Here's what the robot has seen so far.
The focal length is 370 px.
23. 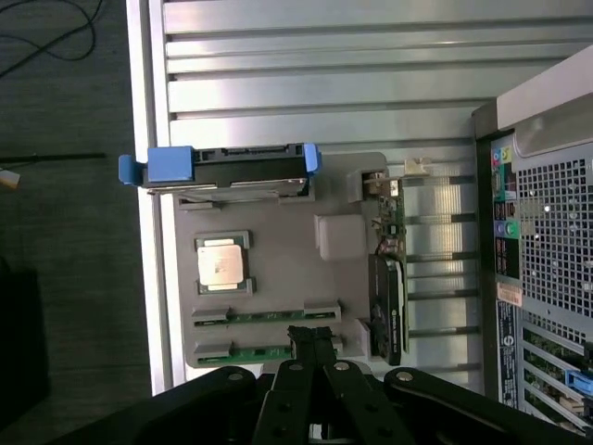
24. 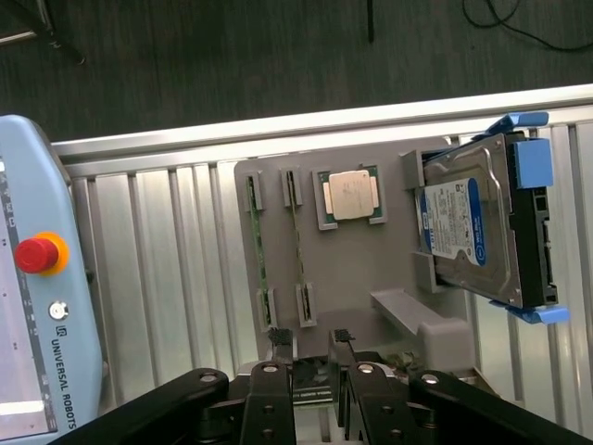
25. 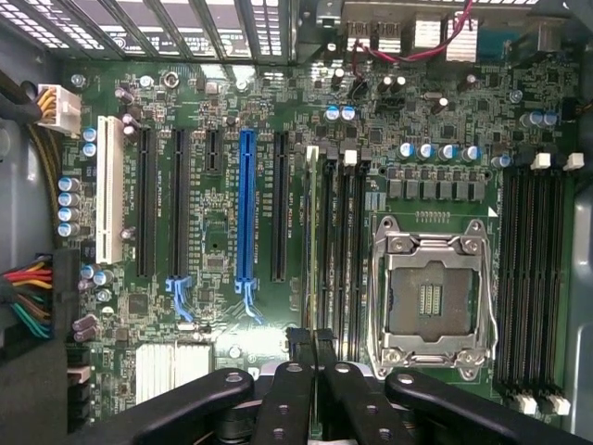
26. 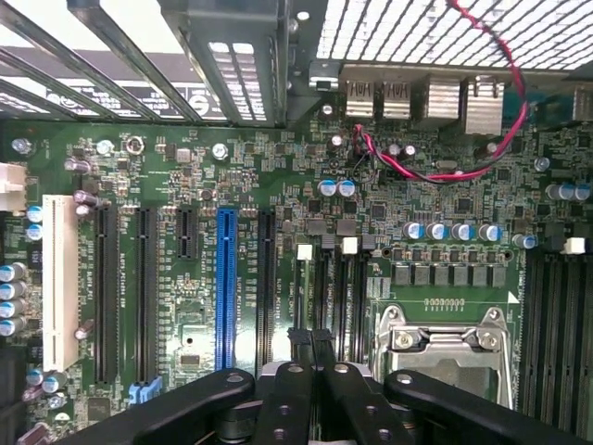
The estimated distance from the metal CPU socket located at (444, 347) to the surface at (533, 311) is 5 cm.
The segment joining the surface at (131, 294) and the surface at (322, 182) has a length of 12 cm.
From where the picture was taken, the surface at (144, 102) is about 16 cm away.
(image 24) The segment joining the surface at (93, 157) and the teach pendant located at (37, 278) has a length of 12 cm.
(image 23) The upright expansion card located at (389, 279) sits 30 cm from the camera.
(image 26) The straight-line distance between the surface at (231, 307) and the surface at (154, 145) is 9 cm.
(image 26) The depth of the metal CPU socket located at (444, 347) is 19 cm.
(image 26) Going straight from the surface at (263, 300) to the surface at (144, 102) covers 11 cm.
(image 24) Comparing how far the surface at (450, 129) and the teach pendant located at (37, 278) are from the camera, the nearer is the teach pendant located at (37, 278).
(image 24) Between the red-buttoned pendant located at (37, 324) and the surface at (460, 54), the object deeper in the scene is the surface at (460, 54).
